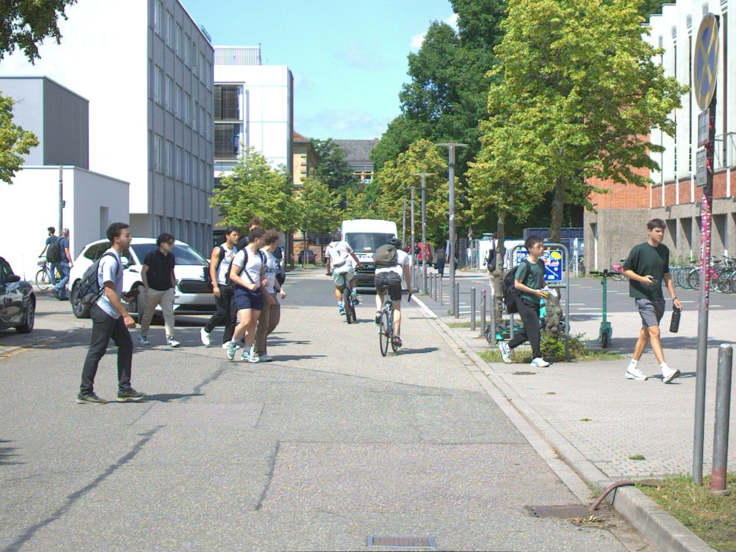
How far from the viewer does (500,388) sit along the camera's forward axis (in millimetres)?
18045

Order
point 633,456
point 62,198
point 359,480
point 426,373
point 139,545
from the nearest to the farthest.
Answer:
point 139,545
point 359,480
point 633,456
point 426,373
point 62,198

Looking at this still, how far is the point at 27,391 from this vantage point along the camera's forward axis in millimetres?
16855

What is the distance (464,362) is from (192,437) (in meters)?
8.76

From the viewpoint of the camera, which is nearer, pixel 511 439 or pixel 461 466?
pixel 461 466

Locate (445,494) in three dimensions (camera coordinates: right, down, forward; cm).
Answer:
(51, 142, 1032)

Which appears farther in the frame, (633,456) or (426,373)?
(426,373)

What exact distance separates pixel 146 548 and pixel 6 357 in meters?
13.1

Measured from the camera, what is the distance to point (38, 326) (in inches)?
1016

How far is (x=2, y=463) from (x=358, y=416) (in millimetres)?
4372

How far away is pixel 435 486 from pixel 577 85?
38.7ft

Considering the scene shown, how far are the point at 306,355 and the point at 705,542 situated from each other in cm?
1496

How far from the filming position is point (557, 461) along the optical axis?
1207 cm

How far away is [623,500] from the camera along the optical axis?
9.65 m

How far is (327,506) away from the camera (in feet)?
32.1

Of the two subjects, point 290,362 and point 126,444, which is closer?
point 126,444

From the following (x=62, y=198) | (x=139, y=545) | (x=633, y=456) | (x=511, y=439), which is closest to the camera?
(x=139, y=545)

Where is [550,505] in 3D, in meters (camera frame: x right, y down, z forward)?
(1.17, 1.46, 10.03)

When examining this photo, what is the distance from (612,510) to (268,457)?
10.7ft

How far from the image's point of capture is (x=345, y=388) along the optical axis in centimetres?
1762

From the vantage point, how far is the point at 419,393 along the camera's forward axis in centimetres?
1726

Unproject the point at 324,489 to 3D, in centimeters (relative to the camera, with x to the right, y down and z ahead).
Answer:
(-29, 141, 1052)

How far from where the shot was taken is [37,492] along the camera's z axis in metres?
10.2
